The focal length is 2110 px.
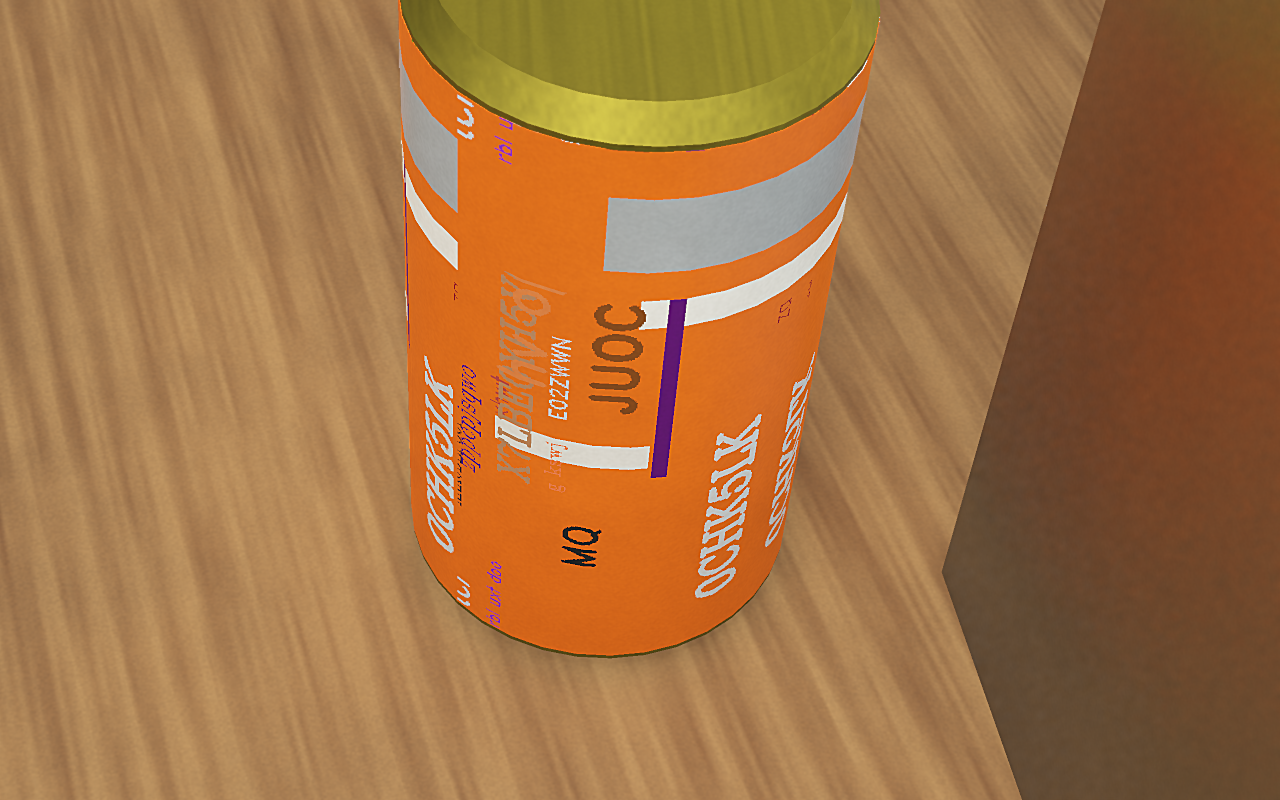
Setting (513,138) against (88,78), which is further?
(88,78)

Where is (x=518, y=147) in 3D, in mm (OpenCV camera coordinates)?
(-16, -33, 272)

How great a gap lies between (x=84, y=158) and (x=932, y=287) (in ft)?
0.571

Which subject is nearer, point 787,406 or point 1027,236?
point 787,406

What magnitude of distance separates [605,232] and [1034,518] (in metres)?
0.089

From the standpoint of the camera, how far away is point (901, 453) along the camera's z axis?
392mm

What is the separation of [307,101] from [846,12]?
192 mm

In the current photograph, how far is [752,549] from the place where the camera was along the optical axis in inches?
13.72

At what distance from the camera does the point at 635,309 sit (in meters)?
0.289

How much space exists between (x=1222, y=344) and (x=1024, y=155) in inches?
7.87

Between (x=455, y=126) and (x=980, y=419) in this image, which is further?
(x=980, y=419)

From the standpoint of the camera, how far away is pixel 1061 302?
30.5 cm

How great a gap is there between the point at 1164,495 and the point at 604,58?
0.093m

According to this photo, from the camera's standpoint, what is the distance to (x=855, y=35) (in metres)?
0.281

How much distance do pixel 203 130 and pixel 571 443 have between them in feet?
0.532

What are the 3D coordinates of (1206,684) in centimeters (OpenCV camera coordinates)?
(7.2, 3.6, 26.9)

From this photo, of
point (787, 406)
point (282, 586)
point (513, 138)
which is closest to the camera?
point (513, 138)

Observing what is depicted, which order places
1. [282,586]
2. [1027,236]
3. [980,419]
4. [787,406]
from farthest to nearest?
[1027,236] → [980,419] → [282,586] → [787,406]

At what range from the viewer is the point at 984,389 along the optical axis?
0.404 m

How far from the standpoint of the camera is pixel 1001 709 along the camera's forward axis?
349 mm

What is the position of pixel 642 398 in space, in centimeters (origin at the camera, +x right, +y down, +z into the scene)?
(0.0, 0.0, 30.3)

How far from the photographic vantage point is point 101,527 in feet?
1.210

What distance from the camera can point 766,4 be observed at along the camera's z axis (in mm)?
281
